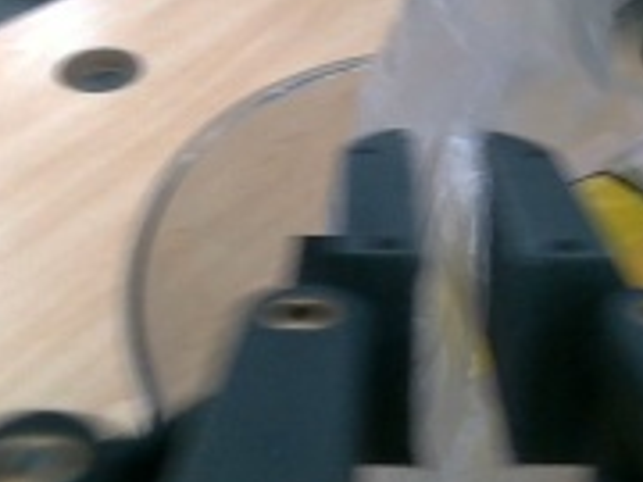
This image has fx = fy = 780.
Measured from the camera, the spot at (x=58, y=19) is 52.1 centimeters away.
Between the spot at (x=276, y=458) and the spot at (x=16, y=58), the distance is 48.7 centimeters.
In camera coordinates, the spot at (x=44, y=133) has a depth of 43.6 centimeters.
The scene depth at the spot at (x=276, y=458) is 5.3 centimeters.
Judging by eye, the spot at (x=16, y=58) is 48.7 centimeters from the camera.
In camera coordinates, the spot at (x=116, y=408) has a depth of 31.5 centimeters.
The range from the camera to the spot at (x=208, y=12) is 53.6 centimeters.
Looking through the camera, the spot at (x=51, y=58) is about 48.9 centimeters away.
